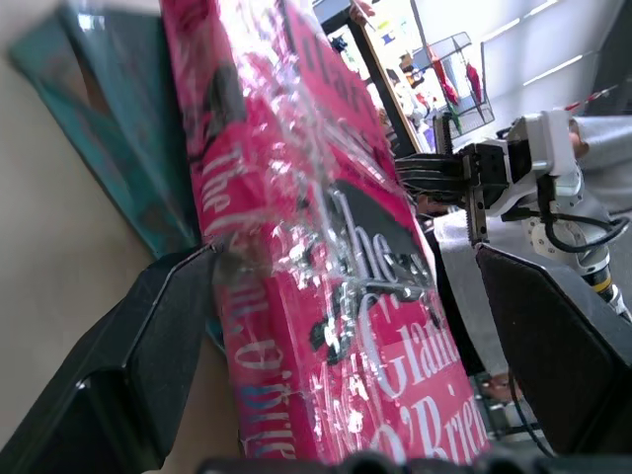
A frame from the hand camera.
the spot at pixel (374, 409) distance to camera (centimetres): 12.1
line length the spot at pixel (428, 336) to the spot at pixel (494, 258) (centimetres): 10.0
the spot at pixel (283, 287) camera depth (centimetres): 10.6
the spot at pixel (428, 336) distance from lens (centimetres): 18.7
